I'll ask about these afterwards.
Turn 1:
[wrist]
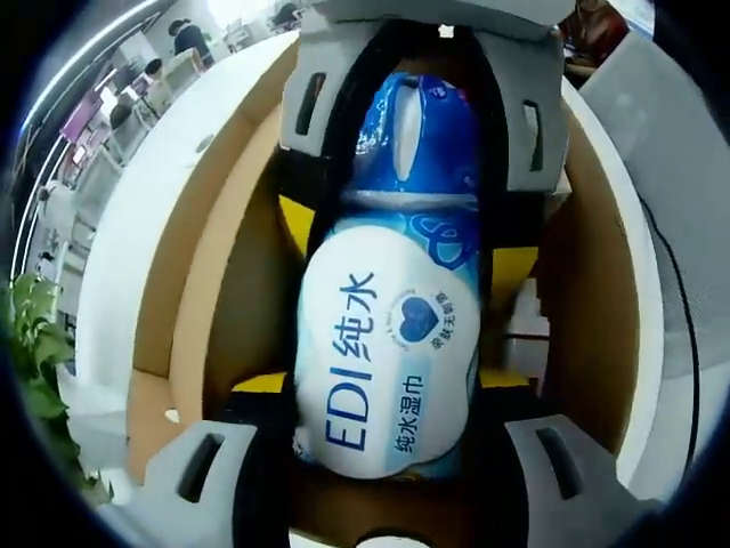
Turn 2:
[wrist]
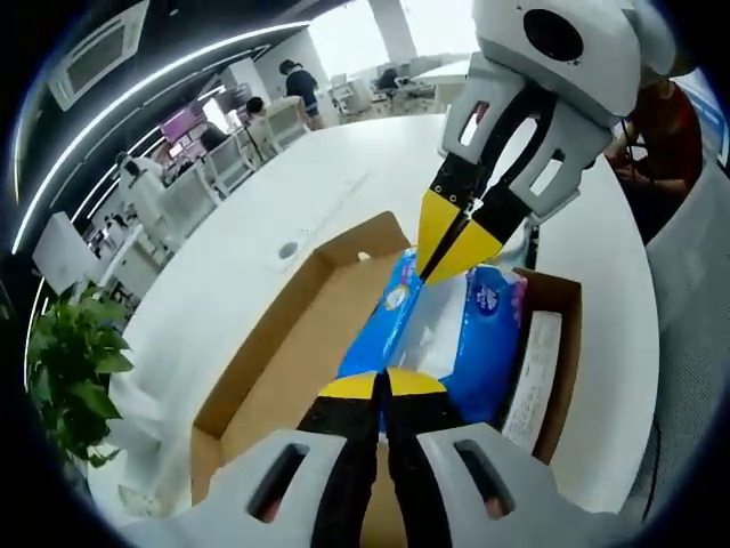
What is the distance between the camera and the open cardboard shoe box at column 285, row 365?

251 mm

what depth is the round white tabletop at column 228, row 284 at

415 mm

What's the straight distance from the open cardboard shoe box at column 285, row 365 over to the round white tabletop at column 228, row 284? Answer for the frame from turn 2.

259 mm

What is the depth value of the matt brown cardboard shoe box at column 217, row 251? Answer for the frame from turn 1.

176 mm

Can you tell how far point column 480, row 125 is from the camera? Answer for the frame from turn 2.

95 mm

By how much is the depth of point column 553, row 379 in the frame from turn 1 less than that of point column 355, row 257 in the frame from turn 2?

194 mm

